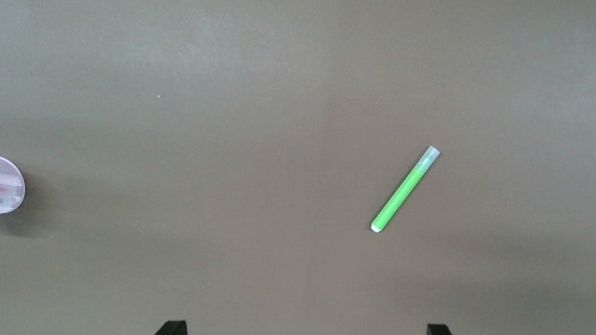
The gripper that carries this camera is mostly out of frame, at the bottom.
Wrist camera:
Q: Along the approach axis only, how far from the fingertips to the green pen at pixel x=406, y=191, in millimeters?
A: 365 mm.
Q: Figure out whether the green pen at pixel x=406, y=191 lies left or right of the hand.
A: My answer: right.
